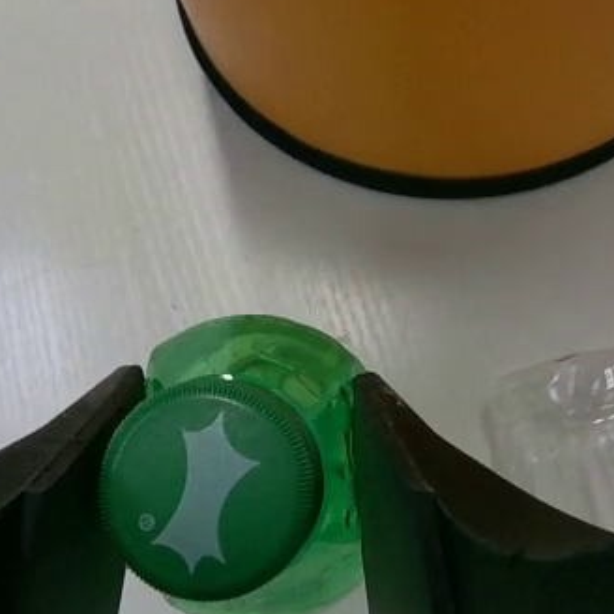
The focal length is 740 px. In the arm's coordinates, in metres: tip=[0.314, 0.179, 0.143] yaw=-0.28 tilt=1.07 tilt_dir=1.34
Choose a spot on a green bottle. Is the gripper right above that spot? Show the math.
Green bottle: pixel (229, 506)
Spot straight below the gripper: (248, 388)
Error right in the image ≈ 0.004 m
Error up in the image ≈ -0.020 m
Image right, in the arm's axes = (cos(yaw), sin(yaw)) = (cos(-0.28), sin(-0.28)) = (0.961, -0.276)
Image up, in the arm's axes = (-sin(yaw), cos(yaw)) = (0.276, 0.961)
Move = error right · image right + error up · image up = 0.004 · (0.961, -0.276) + (-0.020) · (0.276, 0.961) = (-0.002, -0.020) m
Target = tip + move = (0.314, 0.179) + (-0.002, -0.020) = (0.312, 0.159) m
Length of the move = √((-0.002)² + (-0.020)²) = 0.02010 m
Lined up (within 0.02 m)? 0.02010 ≥ 0.02, so no
